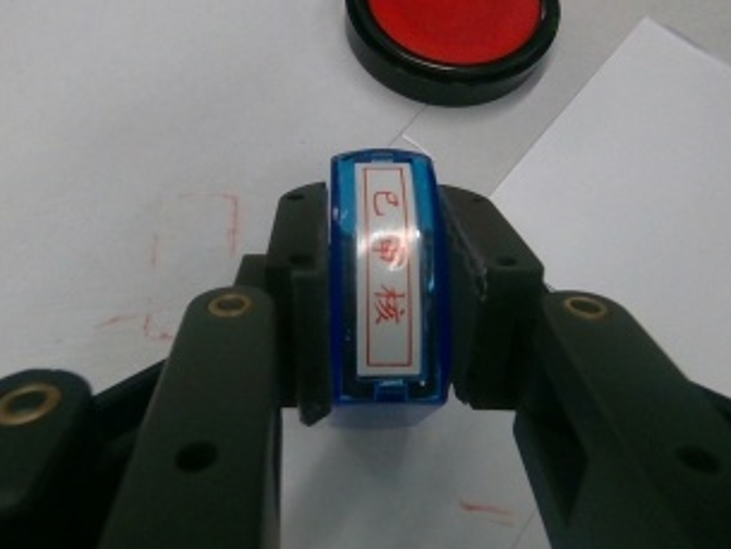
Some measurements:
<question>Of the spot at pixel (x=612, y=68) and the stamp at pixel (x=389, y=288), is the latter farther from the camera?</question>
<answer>No.</answer>
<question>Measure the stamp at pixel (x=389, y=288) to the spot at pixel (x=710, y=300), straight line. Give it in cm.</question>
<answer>10.7 cm.</answer>
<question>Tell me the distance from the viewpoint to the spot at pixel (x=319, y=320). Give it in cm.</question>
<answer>8.8 cm.</answer>
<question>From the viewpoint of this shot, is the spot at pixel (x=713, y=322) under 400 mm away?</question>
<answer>Yes.</answer>
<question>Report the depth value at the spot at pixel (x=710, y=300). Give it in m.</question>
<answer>0.151 m.</answer>
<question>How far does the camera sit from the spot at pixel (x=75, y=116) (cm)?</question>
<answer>15.8 cm.</answer>
